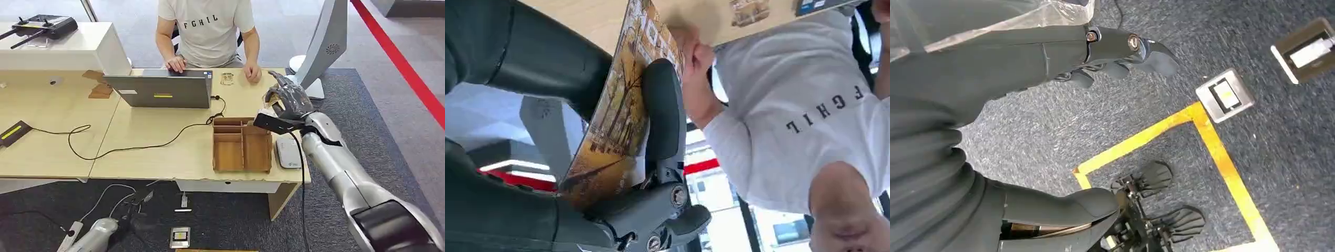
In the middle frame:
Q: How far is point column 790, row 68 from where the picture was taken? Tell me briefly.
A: Point column 790, row 68 sits 72.0 cm from the camera.
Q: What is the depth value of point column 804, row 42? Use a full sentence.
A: The camera sees point column 804, row 42 at a depth of 72.8 cm.
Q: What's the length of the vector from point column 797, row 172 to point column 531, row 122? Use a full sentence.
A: Taking depth into account, point column 797, row 172 and point column 531, row 122 are 103.9 cm apart.
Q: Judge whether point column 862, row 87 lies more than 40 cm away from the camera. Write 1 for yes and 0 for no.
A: 1
